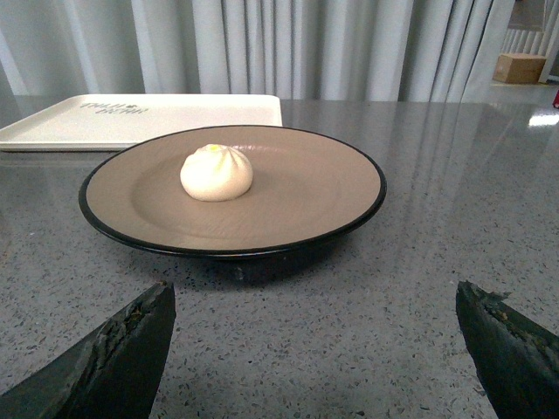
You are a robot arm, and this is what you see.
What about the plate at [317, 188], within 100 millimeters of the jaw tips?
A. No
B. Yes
A
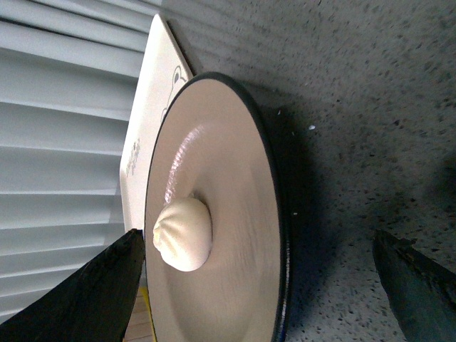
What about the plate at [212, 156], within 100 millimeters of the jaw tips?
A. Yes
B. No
B
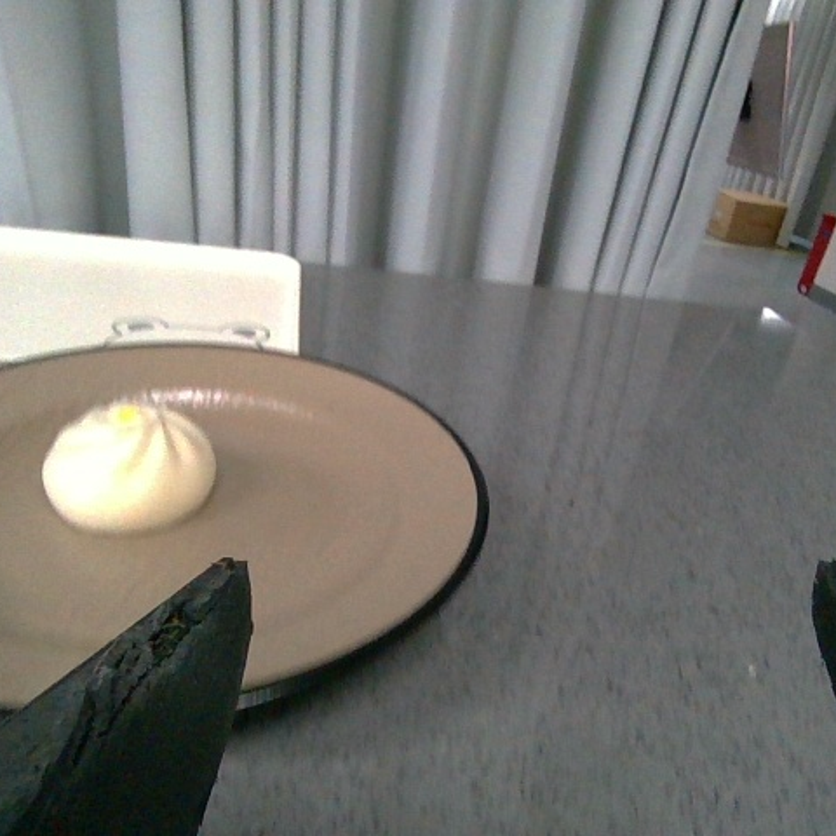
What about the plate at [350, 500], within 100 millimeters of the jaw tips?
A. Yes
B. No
B
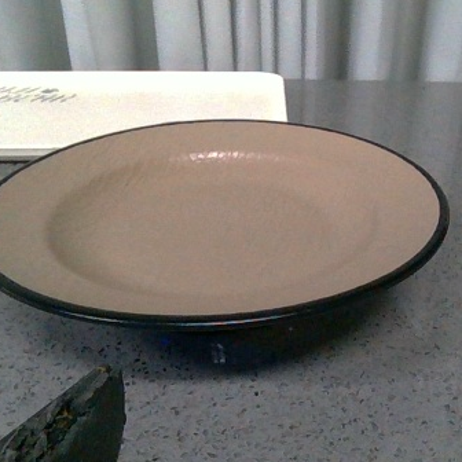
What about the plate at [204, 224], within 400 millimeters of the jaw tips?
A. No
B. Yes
B
